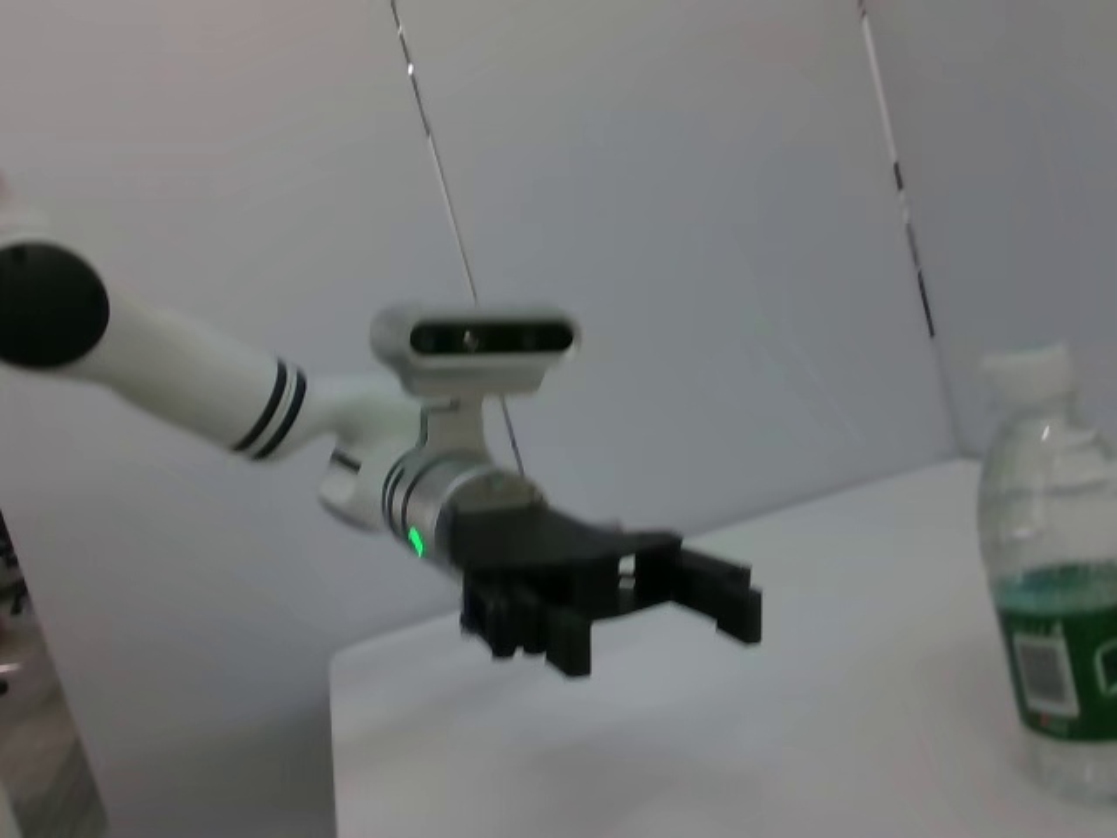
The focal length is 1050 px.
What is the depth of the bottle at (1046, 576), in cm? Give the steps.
Physical size ≈ 17.5 cm
Edges: (1046, 346), (1046, 788)
Size in pixels = 788 - 346 = 442 px
Depth = focal length × physical size / size in pixels = 1050 × 17.5 / 442 = 41.6 cm
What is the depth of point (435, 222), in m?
0.872
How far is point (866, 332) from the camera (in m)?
0.967
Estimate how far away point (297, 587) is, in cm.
87.3
